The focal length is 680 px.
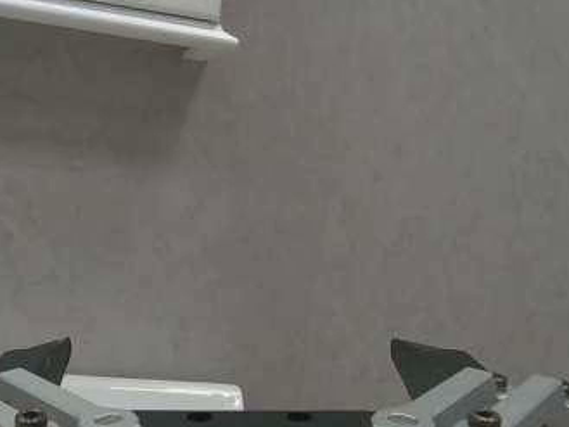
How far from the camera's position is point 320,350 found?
2.759 feet

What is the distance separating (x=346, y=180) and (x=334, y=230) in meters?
0.062

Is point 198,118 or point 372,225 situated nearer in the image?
point 198,118

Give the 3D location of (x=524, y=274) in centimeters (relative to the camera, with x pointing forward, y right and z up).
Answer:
(91.8, 30.7, -7.8)

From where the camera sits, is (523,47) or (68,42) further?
(523,47)

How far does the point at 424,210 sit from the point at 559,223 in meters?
0.195

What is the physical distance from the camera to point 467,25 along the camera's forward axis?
33.32 inches

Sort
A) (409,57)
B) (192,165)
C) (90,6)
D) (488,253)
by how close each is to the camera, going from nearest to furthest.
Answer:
(90,6)
(192,165)
(409,57)
(488,253)

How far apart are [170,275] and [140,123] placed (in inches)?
6.93

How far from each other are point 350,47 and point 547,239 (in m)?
0.367

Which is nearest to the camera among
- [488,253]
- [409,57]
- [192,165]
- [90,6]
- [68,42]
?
[90,6]

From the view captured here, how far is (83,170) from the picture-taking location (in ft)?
2.360

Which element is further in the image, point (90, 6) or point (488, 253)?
point (488, 253)

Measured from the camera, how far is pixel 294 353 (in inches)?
32.69

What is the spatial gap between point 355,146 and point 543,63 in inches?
10.70

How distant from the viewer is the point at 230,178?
2.543ft

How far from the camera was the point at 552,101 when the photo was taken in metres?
0.898

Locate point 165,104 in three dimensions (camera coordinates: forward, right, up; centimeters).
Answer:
(74.0, -13.2, 12.1)

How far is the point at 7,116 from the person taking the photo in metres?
0.686

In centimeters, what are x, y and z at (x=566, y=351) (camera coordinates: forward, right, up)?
(95.5, 37.2, -18.4)

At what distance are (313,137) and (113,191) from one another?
24.1 centimetres

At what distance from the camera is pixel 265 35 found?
76.6 cm

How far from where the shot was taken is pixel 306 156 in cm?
80.2
